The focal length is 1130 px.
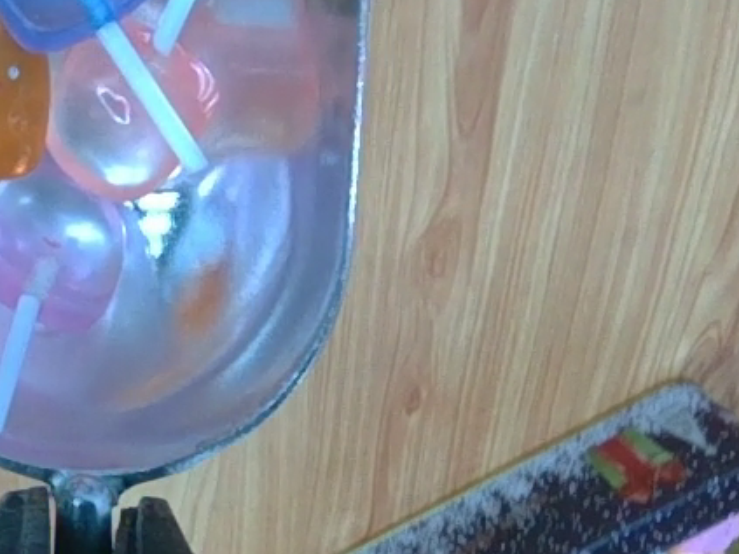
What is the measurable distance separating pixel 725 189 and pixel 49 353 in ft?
0.90

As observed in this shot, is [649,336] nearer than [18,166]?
No

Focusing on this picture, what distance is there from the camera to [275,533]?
0.35m

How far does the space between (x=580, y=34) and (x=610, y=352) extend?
103mm

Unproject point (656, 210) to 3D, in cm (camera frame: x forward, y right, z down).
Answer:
(35.2, 7.7, -1.8)

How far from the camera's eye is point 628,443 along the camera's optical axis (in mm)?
369

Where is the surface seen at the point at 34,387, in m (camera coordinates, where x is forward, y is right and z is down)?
(0.119, -0.036, 0.012)

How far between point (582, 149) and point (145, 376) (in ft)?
0.75

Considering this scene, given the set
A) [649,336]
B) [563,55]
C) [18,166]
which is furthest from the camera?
[649,336]

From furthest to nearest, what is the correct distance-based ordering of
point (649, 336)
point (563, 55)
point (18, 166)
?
1. point (649, 336)
2. point (563, 55)
3. point (18, 166)

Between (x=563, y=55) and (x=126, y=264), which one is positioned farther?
(x=563, y=55)

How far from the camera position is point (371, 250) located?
31.9 cm

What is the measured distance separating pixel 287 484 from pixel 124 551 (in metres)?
0.23

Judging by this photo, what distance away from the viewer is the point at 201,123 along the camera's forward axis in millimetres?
123

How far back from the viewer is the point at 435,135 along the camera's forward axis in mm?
311

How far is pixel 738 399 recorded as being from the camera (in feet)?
1.32

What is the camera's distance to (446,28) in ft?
0.98

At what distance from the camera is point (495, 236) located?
0.33 m

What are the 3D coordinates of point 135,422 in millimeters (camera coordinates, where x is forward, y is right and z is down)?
(122, -26, 16)

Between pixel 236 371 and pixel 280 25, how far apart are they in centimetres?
3.8

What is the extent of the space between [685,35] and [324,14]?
223mm

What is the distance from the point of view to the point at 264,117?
12.5 centimetres
